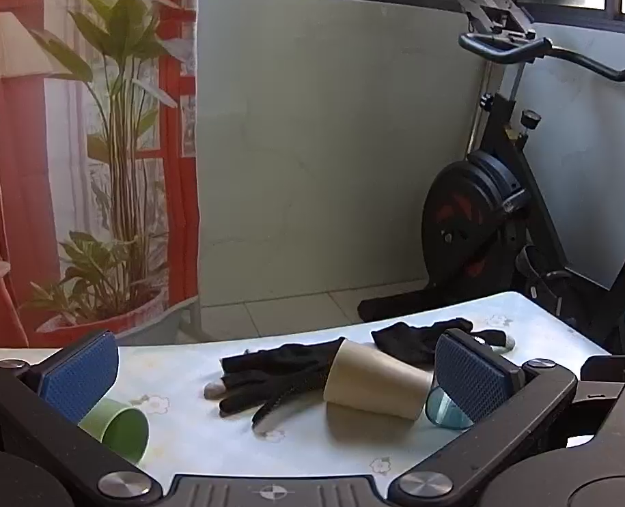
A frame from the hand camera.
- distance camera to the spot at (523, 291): 105cm.
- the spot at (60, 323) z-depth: 102cm.
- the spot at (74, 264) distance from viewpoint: 101cm.
